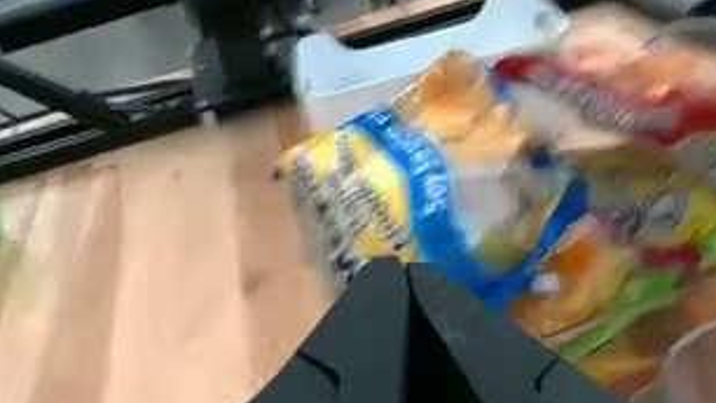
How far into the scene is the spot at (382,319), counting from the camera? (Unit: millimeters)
83 millimeters
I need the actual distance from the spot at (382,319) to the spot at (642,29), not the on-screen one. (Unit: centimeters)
68.0 centimeters
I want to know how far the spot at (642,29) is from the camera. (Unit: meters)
0.690 meters
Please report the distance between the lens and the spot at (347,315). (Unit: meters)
0.084 meters
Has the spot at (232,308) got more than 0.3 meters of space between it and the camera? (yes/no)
yes
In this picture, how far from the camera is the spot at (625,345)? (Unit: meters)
0.312 meters
